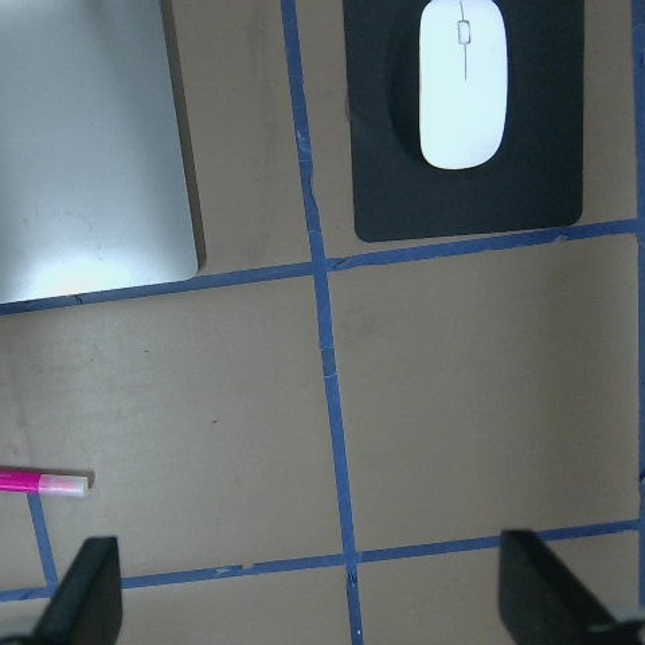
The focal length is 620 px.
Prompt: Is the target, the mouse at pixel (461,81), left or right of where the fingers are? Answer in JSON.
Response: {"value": "right"}

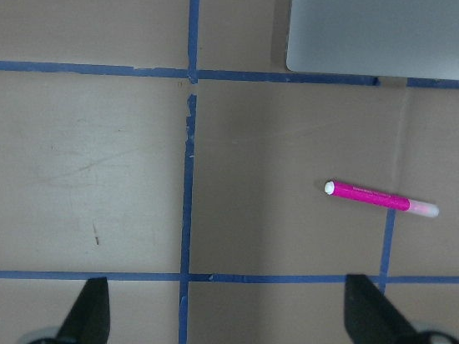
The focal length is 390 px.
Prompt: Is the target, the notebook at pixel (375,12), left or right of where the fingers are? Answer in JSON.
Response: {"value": "right"}

